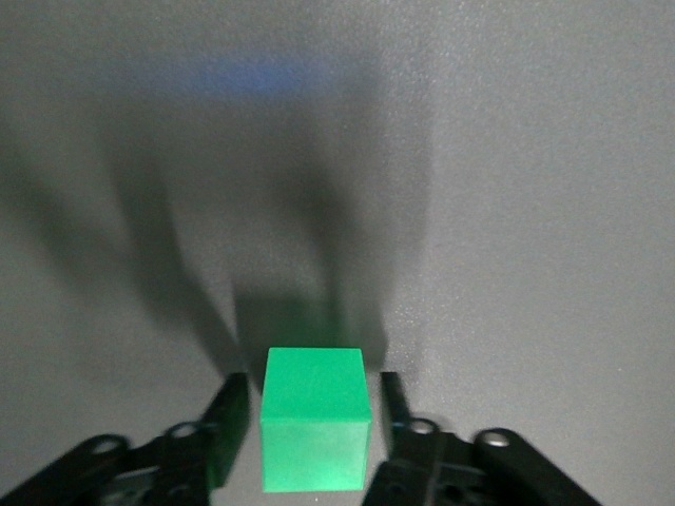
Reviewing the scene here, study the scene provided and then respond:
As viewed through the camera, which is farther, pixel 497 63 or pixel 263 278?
pixel 263 278

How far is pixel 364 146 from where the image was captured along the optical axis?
121 mm

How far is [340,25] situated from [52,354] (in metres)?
0.147

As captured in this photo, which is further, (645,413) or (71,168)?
(645,413)

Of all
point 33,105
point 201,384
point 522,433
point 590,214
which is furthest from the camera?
point 522,433

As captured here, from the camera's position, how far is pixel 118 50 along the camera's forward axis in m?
0.106

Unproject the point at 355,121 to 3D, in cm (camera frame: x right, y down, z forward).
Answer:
(0.4, -3.9, 11.8)

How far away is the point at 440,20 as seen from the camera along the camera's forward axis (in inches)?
4.26

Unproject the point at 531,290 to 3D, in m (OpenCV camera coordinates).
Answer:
(0.069, 0.012, 0.148)

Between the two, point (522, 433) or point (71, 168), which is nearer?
point (71, 168)

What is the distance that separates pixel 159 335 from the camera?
0.479ft

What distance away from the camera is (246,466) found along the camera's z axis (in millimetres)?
178

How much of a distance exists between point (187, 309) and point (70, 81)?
0.076m

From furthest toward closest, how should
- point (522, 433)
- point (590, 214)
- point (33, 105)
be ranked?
point (522, 433) → point (590, 214) → point (33, 105)

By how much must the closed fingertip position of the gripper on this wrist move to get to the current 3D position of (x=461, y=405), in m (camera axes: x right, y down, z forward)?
(0.061, 0.000, 0.007)

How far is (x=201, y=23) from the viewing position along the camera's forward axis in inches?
4.12

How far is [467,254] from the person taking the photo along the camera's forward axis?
140 millimetres

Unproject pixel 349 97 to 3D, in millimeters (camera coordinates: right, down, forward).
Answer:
(2, -45, 115)

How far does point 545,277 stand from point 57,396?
188 millimetres

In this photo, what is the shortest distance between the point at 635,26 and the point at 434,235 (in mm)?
79

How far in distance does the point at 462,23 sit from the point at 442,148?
3.3 cm

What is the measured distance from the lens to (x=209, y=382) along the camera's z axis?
0.514 ft

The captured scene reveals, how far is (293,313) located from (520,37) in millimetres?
110

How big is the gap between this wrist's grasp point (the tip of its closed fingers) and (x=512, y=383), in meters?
0.082

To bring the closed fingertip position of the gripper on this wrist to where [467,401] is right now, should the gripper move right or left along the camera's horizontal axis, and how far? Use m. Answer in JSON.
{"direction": "right", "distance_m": 0.063}

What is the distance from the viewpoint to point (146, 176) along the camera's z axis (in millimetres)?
121

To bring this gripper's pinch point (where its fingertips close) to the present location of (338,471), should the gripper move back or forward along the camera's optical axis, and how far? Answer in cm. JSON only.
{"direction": "back", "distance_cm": 3.3}
